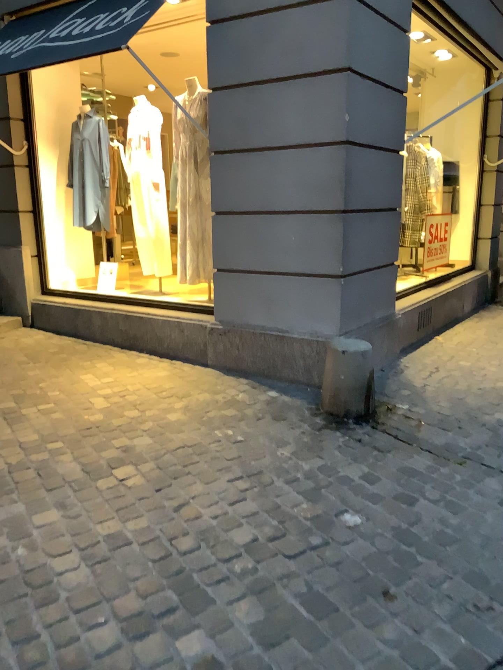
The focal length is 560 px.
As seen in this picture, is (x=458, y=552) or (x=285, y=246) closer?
(x=458, y=552)

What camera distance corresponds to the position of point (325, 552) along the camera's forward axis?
6.86 ft

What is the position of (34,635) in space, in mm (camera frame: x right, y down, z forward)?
(-652, 930, 1683)

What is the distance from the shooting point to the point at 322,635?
171 cm

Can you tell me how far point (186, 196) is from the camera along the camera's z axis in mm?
4547

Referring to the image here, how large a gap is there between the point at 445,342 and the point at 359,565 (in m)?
3.34

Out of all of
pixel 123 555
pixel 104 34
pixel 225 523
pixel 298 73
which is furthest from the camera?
pixel 104 34

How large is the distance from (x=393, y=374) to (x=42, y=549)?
277 centimetres

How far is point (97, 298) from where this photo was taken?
497 cm

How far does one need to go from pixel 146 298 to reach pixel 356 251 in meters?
1.89

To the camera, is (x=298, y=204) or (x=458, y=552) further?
(x=298, y=204)

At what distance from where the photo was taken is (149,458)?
2.78m

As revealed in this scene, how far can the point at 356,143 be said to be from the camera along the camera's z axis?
3684mm

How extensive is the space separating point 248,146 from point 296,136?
1.19ft

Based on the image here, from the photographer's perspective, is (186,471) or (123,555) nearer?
(123,555)

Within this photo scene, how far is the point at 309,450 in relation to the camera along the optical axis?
2.91 meters

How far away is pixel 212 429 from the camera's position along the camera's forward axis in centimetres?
312

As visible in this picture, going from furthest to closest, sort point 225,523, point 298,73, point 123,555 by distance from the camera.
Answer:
1. point 298,73
2. point 225,523
3. point 123,555

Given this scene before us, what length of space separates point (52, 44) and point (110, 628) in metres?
3.62

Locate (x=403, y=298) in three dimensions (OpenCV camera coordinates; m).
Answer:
(1.36, -0.26, 4.97)

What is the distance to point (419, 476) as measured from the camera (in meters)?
2.65

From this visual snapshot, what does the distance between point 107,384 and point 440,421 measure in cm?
214

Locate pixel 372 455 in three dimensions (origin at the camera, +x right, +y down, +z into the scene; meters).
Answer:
(0.62, 0.65, 2.86)
